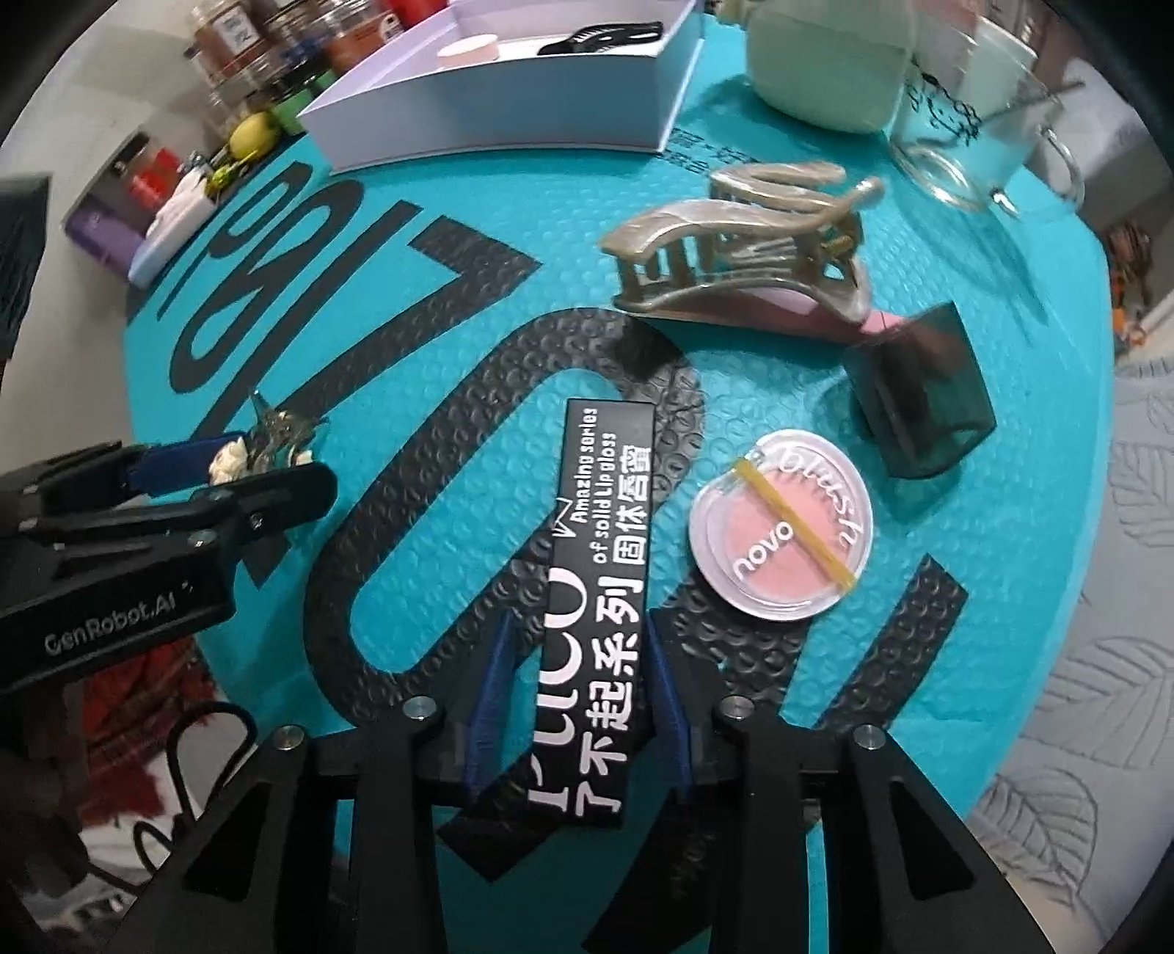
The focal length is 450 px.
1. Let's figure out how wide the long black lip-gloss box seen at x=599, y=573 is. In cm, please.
2.4cm.
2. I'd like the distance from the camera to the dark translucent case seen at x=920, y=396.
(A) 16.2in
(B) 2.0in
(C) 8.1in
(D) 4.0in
(D)
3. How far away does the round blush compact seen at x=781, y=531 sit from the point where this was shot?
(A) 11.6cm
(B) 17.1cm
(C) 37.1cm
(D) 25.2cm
(A)
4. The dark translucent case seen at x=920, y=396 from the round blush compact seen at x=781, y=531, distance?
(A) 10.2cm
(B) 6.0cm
(B)
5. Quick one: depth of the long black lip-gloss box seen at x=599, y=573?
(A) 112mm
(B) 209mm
(A)
